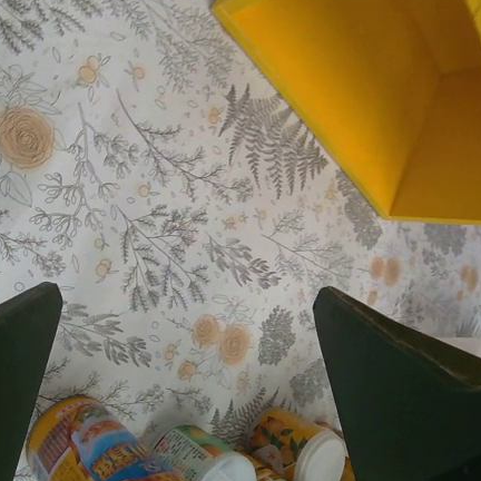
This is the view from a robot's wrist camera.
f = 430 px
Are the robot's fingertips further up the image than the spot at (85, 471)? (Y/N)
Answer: Y.
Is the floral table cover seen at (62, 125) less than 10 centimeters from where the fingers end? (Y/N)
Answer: N.
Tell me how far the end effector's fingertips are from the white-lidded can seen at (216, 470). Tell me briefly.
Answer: Approximately 23.3 centimeters.
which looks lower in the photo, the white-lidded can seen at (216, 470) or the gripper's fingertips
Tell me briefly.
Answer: The white-lidded can seen at (216, 470) is lower in the photo.
